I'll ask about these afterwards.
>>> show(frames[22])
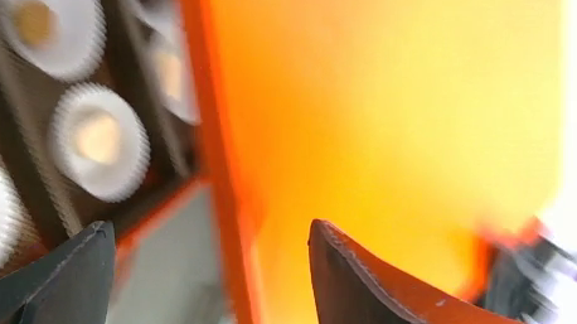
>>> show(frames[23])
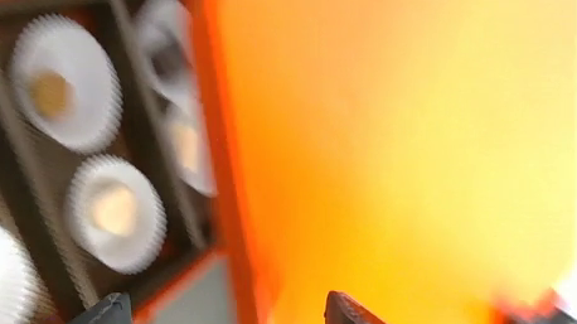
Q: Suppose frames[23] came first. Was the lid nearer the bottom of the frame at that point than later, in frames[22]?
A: yes
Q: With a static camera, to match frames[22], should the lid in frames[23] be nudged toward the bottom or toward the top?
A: toward the top
